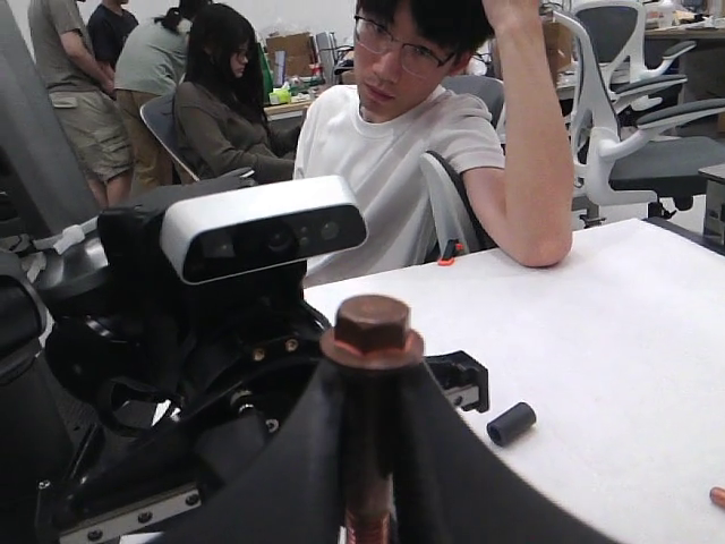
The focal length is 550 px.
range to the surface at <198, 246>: 6.9 inches
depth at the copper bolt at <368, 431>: 3.7 inches
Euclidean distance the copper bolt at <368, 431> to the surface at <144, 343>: 6.7 inches
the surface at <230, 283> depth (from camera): 7.8 inches
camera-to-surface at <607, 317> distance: 20.1 inches
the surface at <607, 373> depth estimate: 17.3 inches
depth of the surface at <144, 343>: 9.3 inches
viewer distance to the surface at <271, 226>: 7.2 inches
